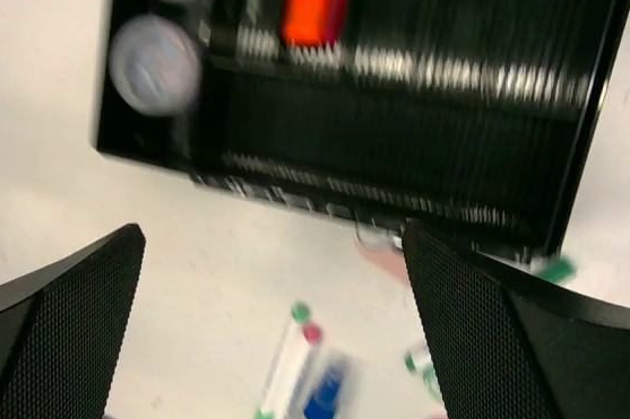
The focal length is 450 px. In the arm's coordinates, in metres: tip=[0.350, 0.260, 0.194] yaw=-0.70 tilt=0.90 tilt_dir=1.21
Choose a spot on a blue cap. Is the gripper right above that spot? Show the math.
Blue cap: at (319, 412)
Spot straight below the gripper: (370, 187)
Gap right in the image ≈ -0.041 m
Gap up in the image ≈ -0.176 m
Image right, in the arm's axes = (cos(yaw), sin(yaw)) = (cos(-0.70), sin(-0.70)) = (0.765, -0.644)
Image up, in the arm's axes = (-sin(yaw), cos(yaw)) = (0.644, 0.765)
Move = gap right × image right + gap up × image up = -0.041 × (0.765, -0.644) + (-0.176) × (0.644, 0.765) = (-0.145, -0.108) m
Target = tip + move = (0.350, 0.260) + (-0.145, -0.108) = (0.205, 0.152) m
Length of the move = √((-0.145)² + (-0.108)²) = 0.181 m
Lined up (within 0.02 m)? 0.181 ≥ 0.02, so no
